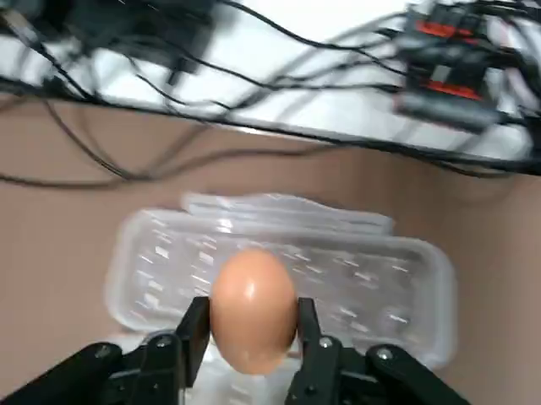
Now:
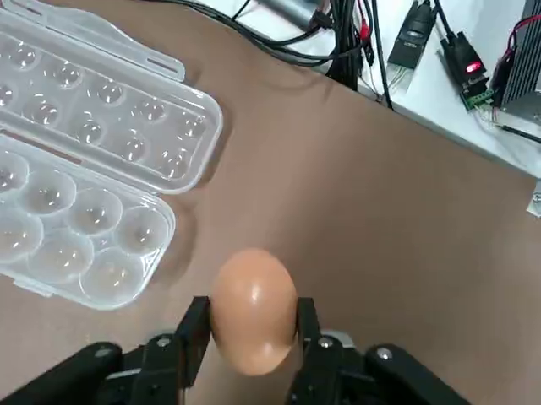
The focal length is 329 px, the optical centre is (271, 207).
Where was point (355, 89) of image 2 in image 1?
out of view
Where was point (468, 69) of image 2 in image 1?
out of view
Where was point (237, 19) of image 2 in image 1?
[402, 143]
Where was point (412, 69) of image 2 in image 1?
out of view
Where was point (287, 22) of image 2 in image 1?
[454, 129]
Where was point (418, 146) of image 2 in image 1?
out of view
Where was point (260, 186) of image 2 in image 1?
[503, 321]
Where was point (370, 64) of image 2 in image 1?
out of view
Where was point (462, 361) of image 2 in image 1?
out of view
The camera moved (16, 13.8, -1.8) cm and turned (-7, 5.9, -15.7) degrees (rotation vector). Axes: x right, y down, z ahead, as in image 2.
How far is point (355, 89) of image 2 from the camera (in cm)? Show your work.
In image 1: out of view, so can't triangulate
Estimated depth ≈ 37.8 cm
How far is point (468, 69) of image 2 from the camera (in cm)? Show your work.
In image 1: out of view, so can't triangulate
Estimated depth ≈ 36.8 cm
